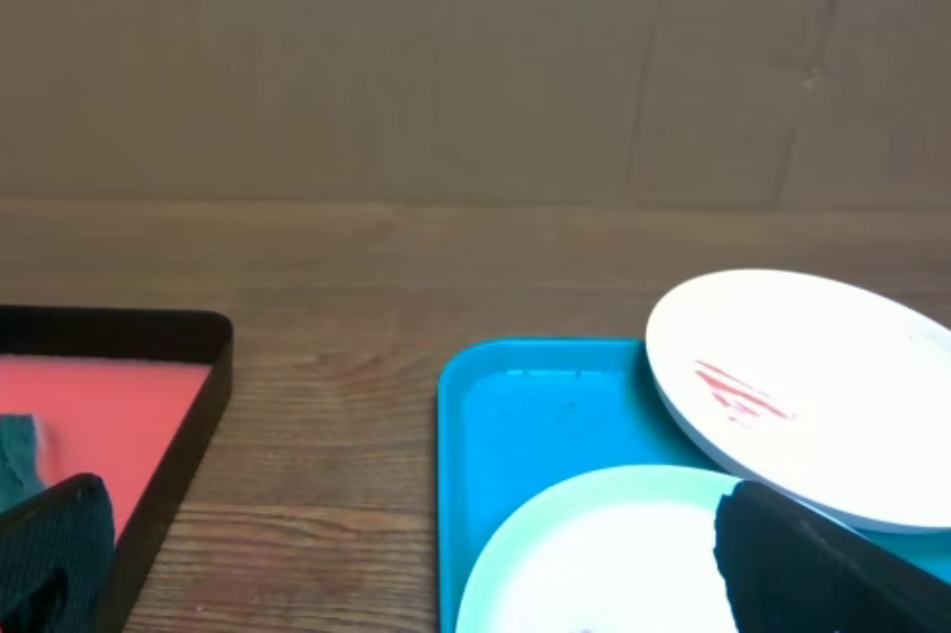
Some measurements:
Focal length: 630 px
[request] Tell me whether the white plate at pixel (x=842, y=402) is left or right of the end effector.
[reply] For the white plate at pixel (x=842, y=402), it's right.
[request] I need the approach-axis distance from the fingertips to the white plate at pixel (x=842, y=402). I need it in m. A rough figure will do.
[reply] The white plate at pixel (x=842, y=402) is 0.21 metres ahead.
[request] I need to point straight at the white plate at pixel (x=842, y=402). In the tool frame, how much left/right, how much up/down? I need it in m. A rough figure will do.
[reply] The alignment correction needed for the white plate at pixel (x=842, y=402) in the gripper's frame is 0.24 metres right and 0.14 metres down.
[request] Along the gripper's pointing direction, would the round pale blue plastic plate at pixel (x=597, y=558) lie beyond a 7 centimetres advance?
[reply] yes
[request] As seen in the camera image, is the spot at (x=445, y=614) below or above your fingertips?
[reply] In the camera image, the spot at (x=445, y=614) is below the fingertips.
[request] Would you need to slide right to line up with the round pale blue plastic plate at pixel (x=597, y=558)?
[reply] yes
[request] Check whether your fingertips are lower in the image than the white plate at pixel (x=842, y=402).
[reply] Yes.
